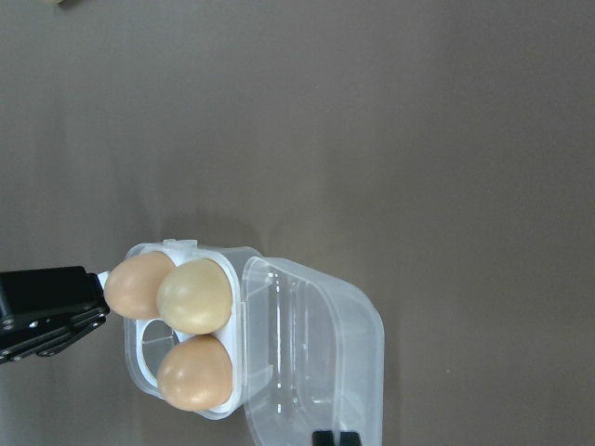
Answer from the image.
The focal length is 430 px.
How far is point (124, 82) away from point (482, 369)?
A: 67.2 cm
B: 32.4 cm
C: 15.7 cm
B
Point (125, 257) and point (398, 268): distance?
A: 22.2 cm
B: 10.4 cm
A
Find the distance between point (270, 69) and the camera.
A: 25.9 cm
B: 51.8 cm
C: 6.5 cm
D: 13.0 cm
A
